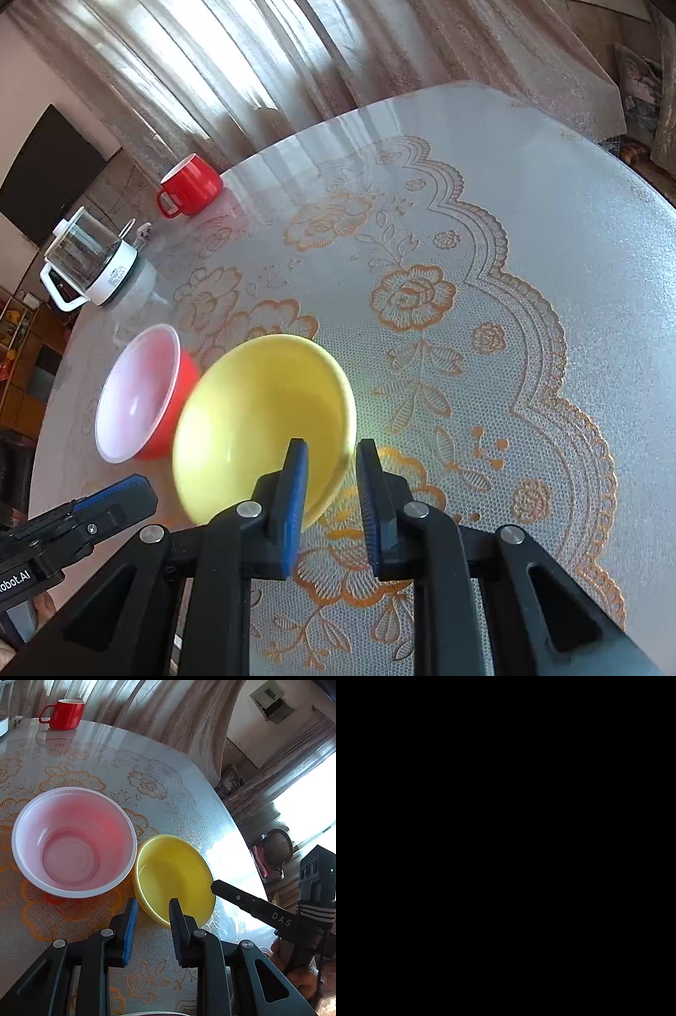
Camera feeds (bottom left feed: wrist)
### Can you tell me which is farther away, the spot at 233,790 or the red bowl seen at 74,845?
spot at 233,790

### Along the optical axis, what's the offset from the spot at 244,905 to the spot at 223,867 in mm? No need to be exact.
166

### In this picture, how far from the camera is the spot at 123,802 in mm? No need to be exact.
245

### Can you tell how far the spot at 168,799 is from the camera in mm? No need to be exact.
324

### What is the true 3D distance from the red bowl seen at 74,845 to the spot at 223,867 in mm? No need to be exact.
277

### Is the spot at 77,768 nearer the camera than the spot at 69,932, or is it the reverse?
spot at 69,932

